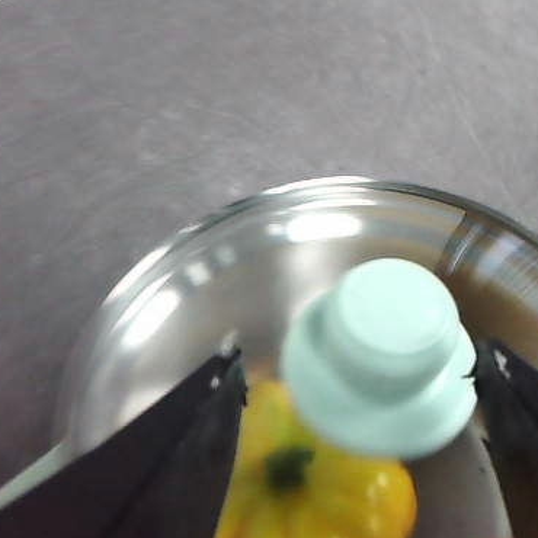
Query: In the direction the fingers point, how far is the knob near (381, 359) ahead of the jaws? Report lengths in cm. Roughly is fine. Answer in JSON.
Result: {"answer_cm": 2}
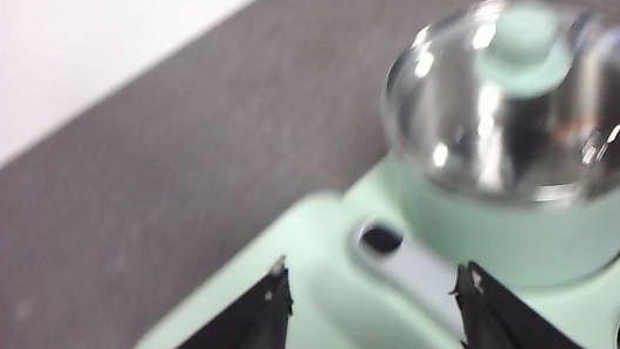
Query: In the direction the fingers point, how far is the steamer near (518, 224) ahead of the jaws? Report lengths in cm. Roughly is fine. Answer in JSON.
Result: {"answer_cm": 13}
